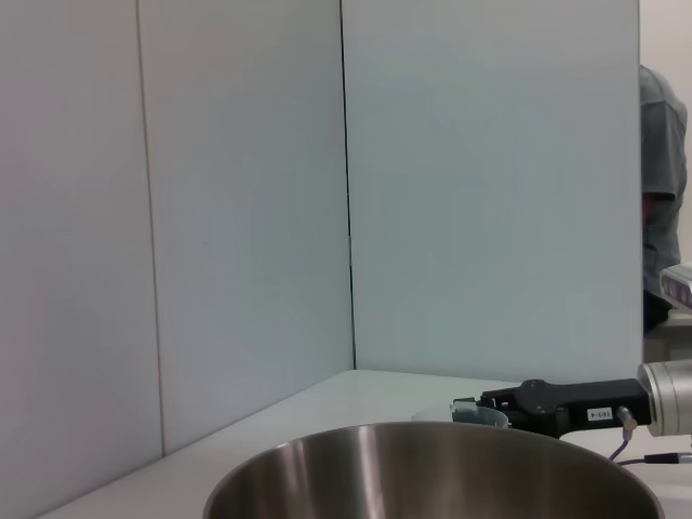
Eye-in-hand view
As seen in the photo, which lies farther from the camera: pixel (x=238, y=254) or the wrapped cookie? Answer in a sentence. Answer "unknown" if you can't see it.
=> unknown
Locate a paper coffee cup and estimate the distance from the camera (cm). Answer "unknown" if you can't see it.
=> unknown
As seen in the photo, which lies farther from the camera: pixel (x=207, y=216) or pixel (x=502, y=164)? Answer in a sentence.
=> From the camera's viewpoint, the farther of pixel (x=207, y=216) and pixel (x=502, y=164) is pixel (x=502, y=164).
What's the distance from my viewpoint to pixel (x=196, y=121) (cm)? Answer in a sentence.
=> The depth of pixel (x=196, y=121) is 69.3 cm.
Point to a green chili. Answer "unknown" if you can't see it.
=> unknown
